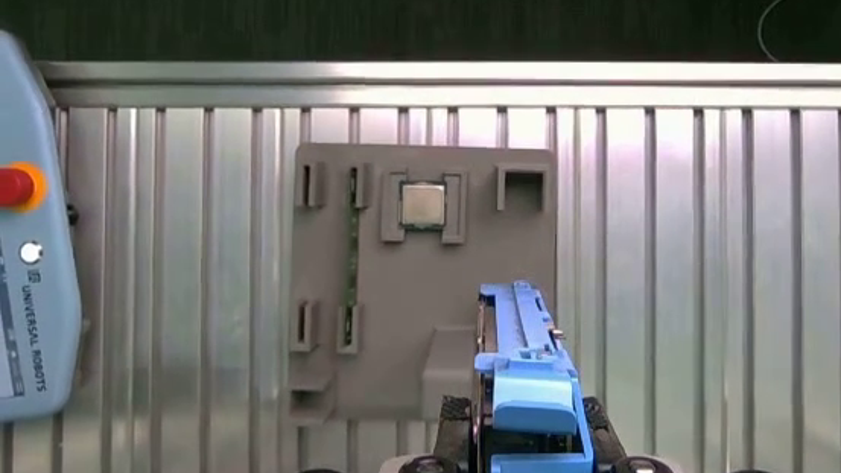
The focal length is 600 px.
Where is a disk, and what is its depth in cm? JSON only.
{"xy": [523, 382], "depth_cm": 12.9}
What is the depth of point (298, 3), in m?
1.298
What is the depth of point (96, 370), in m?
0.479
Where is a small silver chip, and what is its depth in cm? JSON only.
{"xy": [423, 204], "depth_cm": 46.3}
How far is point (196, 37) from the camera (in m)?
1.295
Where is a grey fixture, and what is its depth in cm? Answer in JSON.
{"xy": [423, 300], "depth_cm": 47.4}
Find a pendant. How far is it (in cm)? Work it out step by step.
Position in the image: (23, 268)
Edge pixels: (41, 81), (41, 415)
Span in the image = 415 - 81 = 334 px
True span ≈ 25.1 cm
Distance from the camera = focal length · true span / span in the image = 600 · 25.1 / 334 = 45.1 cm
